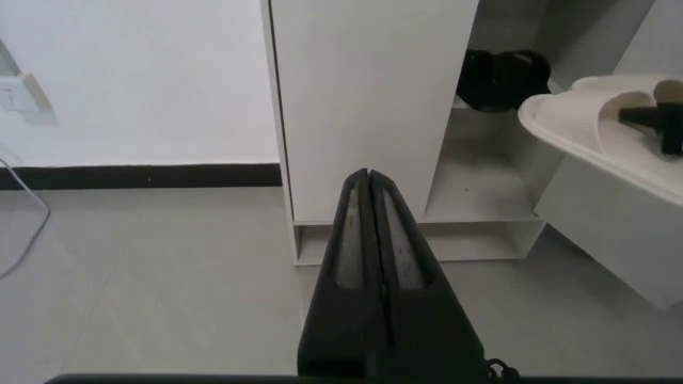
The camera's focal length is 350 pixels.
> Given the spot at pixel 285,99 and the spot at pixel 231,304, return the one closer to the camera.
The spot at pixel 285,99 is in front.
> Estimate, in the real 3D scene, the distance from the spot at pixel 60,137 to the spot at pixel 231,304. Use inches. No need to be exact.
~20 inches
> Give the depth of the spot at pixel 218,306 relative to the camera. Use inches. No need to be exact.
Around 23 inches.
